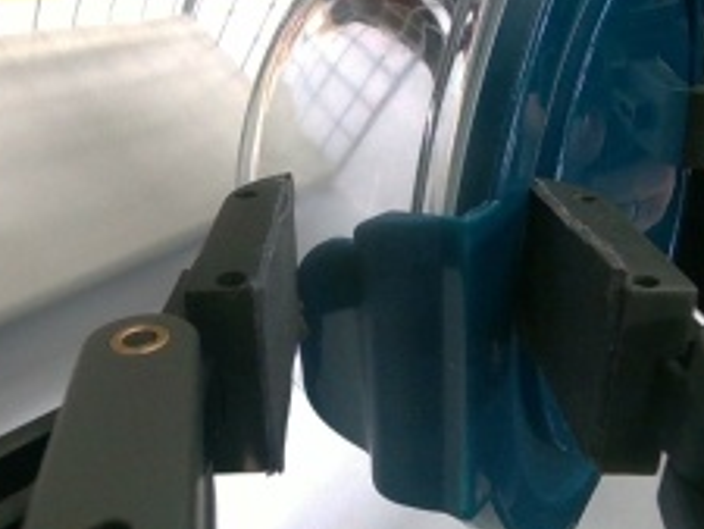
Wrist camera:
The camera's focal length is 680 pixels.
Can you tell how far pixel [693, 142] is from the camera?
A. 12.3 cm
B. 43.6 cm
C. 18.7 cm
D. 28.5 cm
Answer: C.
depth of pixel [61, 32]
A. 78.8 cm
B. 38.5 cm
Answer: B.
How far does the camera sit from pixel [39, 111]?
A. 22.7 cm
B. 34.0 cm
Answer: B.
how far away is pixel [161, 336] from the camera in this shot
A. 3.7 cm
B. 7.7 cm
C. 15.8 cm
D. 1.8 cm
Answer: B.
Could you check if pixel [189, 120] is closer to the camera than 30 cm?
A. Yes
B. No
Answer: B.
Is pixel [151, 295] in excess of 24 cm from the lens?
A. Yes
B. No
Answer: A.
